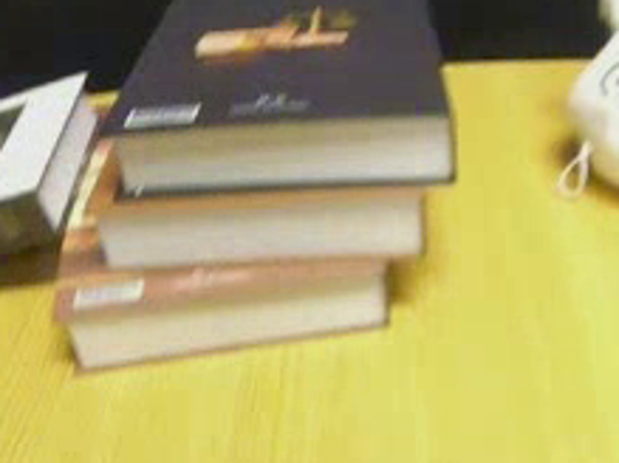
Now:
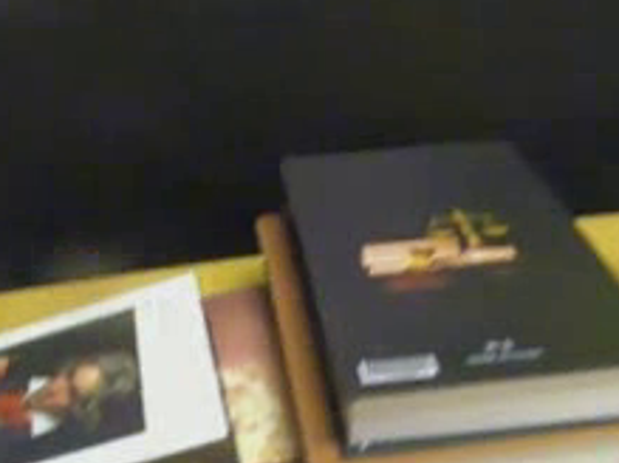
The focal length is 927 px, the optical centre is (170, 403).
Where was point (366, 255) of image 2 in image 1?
[203, 40]
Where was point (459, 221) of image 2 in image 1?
[311, 16]
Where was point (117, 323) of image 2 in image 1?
[9, 114]
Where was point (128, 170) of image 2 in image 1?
[97, 15]
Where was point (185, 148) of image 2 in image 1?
out of view
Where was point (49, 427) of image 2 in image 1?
out of view
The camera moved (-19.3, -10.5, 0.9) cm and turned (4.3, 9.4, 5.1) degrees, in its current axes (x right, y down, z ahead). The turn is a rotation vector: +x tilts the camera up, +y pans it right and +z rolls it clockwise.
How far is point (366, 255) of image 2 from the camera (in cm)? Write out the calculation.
Match in image 1: (203, 40)
Lens distortion: too large to triangulate
Depth by eye ≈ 51.1 cm
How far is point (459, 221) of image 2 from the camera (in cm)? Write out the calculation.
Match in image 1: (311, 16)
Lens distortion: too large to triangulate
Depth by eye ≈ 53.1 cm
